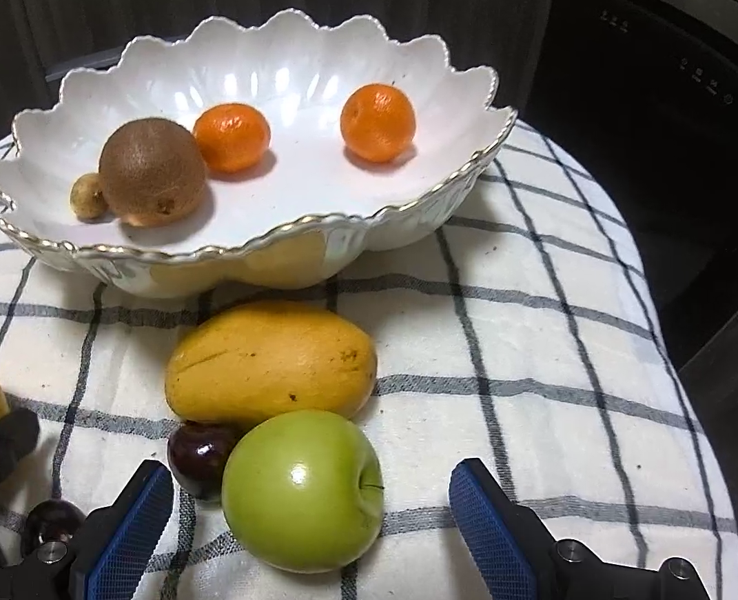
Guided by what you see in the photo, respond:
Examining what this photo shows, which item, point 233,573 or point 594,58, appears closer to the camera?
point 233,573

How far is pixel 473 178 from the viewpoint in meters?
0.157

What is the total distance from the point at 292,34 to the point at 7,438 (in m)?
0.332

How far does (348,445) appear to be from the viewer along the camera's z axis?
0.108 m

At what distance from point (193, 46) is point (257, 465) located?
32.2 centimetres

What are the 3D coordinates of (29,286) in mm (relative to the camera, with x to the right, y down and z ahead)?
(-187, -14, 181)

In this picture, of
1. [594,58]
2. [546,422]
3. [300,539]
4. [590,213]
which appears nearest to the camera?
[300,539]

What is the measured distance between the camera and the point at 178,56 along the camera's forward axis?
273 mm

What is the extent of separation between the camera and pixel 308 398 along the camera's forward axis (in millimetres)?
130

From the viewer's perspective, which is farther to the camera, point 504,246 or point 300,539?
point 504,246

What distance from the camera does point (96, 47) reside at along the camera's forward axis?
60.5cm

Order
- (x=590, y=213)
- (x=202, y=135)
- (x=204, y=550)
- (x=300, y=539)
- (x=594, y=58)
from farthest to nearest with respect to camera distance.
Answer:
(x=594, y=58)
(x=590, y=213)
(x=202, y=135)
(x=204, y=550)
(x=300, y=539)

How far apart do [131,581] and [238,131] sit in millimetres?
216

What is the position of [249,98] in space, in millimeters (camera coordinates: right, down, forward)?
(-88, -160, 298)

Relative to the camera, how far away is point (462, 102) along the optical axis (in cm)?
23.2

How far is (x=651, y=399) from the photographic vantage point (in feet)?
0.573

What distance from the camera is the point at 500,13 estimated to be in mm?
647

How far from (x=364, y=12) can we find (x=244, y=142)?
0.620m

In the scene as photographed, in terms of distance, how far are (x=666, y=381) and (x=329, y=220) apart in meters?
0.192

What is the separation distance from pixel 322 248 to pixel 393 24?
0.737 m

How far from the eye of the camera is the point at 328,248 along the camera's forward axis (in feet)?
0.446

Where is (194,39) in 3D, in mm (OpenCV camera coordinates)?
(-130, -216, 276)

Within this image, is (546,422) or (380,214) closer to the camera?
(380,214)
